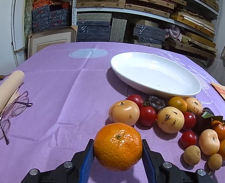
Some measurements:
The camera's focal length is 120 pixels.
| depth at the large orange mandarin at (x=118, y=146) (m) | 0.088 |
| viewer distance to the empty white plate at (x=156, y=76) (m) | 0.326 |
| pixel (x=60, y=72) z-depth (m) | 0.324 |
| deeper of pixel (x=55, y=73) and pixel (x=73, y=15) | pixel (x=73, y=15) |
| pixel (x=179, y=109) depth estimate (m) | 0.183 |
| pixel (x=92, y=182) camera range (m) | 0.105 |
